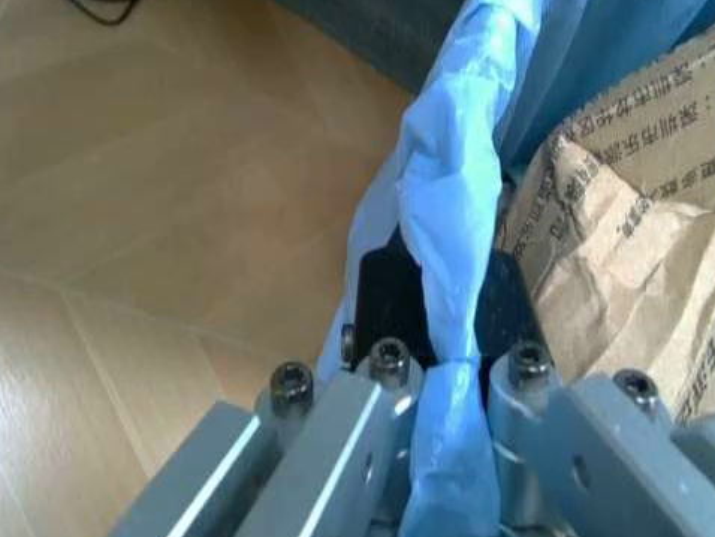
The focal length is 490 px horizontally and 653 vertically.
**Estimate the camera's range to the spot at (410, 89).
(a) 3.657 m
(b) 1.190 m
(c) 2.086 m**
b

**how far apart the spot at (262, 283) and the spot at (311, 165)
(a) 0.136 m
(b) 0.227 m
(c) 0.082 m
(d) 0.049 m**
b

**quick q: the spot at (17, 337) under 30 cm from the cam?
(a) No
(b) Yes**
a

